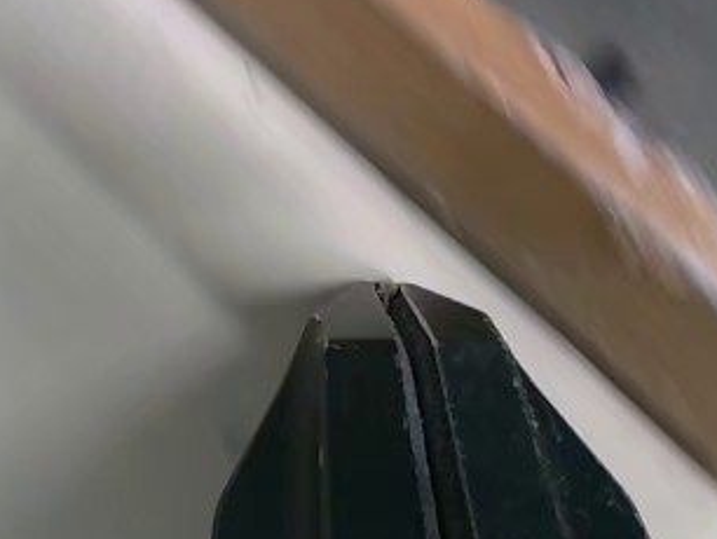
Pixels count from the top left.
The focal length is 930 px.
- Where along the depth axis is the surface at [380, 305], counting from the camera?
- Looking through the camera, the surface at [380, 305] is about 0.092 m away.
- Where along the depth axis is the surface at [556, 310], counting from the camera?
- Looking through the camera, the surface at [556, 310] is about 0.107 m away.
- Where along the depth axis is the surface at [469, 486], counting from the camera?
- Looking through the camera, the surface at [469, 486] is about 0.065 m away.
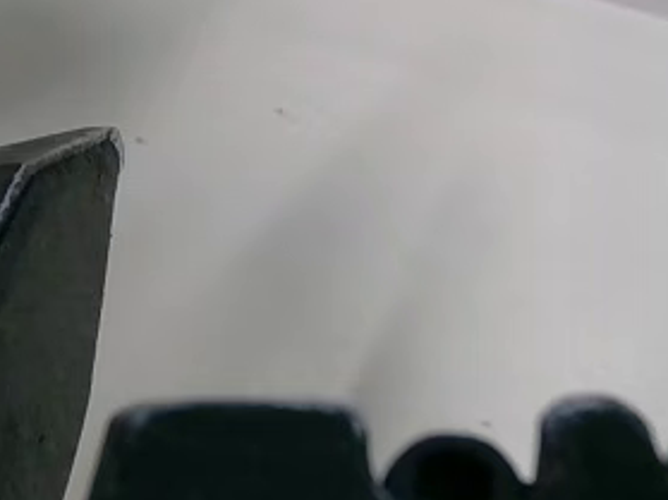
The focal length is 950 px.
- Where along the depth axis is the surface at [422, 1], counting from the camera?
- Looking through the camera, the surface at [422, 1] is about 0.235 m away.
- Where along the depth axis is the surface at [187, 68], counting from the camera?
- Looking through the camera, the surface at [187, 68] is about 0.205 m away.
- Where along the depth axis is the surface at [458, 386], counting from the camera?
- Looking through the camera, the surface at [458, 386] is about 0.155 m away.
